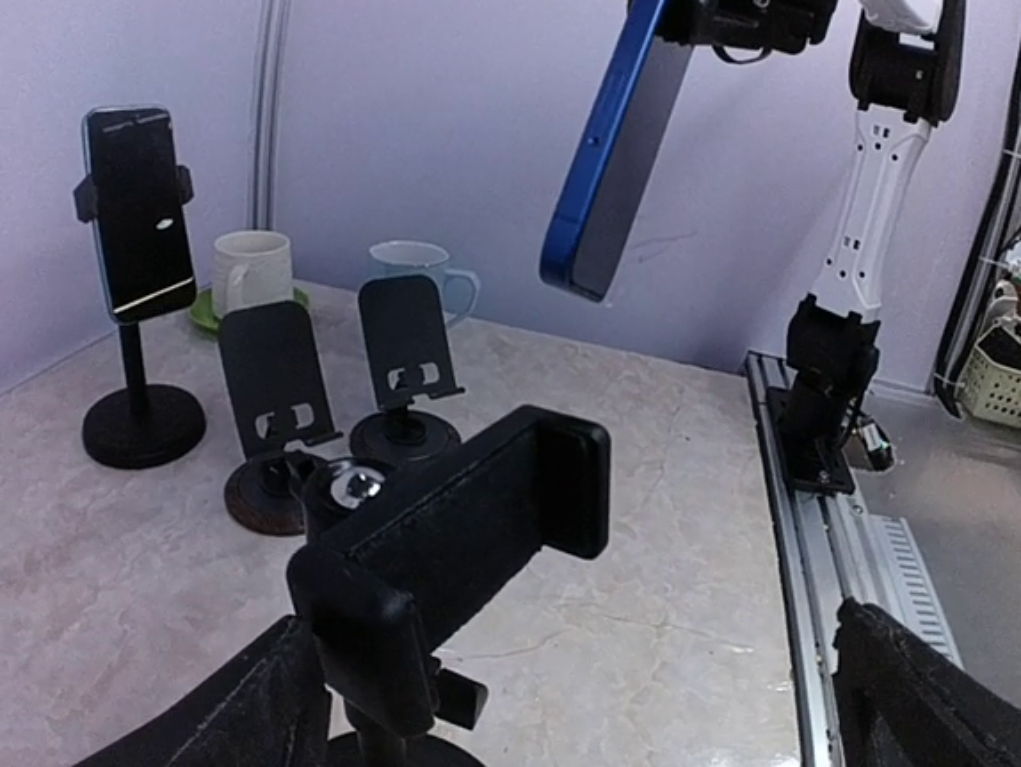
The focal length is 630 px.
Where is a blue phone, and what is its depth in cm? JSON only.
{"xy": [587, 237], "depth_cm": 14.0}
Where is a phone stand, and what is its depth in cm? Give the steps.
Location: (401, 308)
Endpoints: (404, 464), (414, 277)
Apparent span = √((414 − 404)² + (464 − 277)²) = 187 px
Actual span ≈ 14.7 cm
Depth = focal length × actual span ÷ apparent span = 630 × 14.7 ÷ 187 = 49.5 cm
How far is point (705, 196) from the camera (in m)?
0.767
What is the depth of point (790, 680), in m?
0.335
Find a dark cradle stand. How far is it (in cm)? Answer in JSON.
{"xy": [271, 362], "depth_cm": 37.9}
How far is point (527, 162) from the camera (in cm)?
78.5
